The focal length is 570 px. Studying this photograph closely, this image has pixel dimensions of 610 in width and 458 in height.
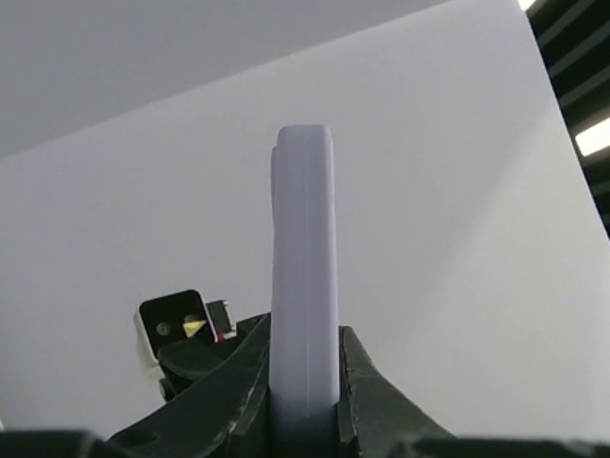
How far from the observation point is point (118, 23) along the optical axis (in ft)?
1.991

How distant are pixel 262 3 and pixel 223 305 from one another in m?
0.433

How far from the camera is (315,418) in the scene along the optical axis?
0.319 ft

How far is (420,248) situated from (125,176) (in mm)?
444

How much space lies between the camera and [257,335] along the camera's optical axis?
12.9 centimetres

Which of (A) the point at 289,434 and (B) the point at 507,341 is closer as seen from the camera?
(A) the point at 289,434

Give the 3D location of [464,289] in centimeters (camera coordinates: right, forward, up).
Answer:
(24.6, 86.3, -9.2)

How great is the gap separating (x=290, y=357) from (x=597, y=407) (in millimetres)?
922

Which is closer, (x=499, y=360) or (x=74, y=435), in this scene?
(x=74, y=435)

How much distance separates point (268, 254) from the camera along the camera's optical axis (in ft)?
2.705

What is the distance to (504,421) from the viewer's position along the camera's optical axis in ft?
2.741

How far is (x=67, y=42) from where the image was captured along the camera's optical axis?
60.2 cm

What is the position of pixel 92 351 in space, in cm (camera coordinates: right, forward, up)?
(-29.0, 77.9, -16.7)

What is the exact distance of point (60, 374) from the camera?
770 mm

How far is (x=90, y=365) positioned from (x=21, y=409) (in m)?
0.104

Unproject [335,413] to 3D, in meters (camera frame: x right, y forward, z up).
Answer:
(0.005, 0.098, -0.032)

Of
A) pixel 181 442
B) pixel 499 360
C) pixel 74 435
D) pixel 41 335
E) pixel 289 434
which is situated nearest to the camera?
pixel 74 435

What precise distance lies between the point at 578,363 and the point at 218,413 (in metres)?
0.919

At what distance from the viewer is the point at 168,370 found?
0.991 ft

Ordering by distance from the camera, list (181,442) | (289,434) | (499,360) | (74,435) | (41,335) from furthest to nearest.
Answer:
(499,360) → (41,335) → (289,434) → (181,442) → (74,435)

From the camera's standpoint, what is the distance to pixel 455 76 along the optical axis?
0.908 m

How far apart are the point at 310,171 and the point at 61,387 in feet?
2.496

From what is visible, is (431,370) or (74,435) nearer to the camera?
(74,435)
